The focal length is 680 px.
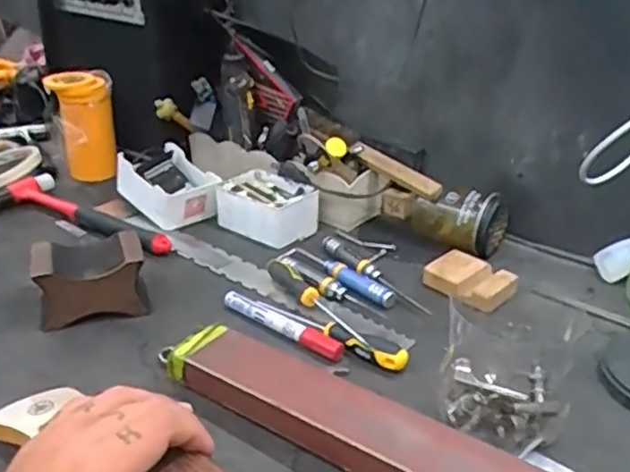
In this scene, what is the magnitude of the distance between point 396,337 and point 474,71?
1.009 feet

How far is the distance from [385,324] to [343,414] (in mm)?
162

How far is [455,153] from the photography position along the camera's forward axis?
76.4 cm

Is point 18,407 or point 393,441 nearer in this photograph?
point 393,441

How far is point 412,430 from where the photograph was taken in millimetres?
451

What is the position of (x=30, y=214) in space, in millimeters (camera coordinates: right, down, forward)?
(-340, -26, 822)

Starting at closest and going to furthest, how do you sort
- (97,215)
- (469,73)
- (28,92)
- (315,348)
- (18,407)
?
(18,407) < (315,348) < (469,73) < (97,215) < (28,92)

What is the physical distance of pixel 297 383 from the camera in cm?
50.6

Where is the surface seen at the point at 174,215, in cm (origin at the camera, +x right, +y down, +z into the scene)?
(-15.8, -2.3, 77.1)

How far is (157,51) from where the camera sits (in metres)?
0.831

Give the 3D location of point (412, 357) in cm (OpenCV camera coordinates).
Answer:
(8.1, 10.1, 56.2)

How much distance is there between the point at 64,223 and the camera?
79.4 centimetres

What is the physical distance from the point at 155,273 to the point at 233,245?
115mm

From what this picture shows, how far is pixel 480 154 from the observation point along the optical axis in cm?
74.4

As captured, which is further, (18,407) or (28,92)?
(28,92)

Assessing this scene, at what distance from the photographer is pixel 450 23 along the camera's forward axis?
70.8 cm

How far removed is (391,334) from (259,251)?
230 mm

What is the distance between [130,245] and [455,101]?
1.253 ft

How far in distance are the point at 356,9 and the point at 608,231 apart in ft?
1.205

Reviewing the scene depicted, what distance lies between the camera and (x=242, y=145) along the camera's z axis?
841 millimetres

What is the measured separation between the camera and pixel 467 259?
2.205 ft

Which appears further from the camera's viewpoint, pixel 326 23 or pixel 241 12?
pixel 241 12

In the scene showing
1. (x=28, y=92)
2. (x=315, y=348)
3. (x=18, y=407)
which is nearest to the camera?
(x=18, y=407)
